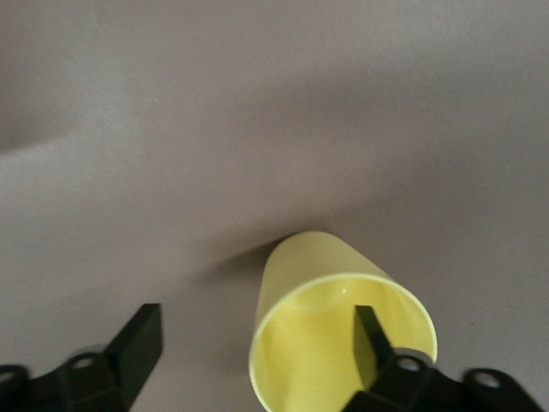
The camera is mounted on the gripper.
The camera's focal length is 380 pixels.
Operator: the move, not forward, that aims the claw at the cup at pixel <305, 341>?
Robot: Roughly 25mm to the right and 28mm down.
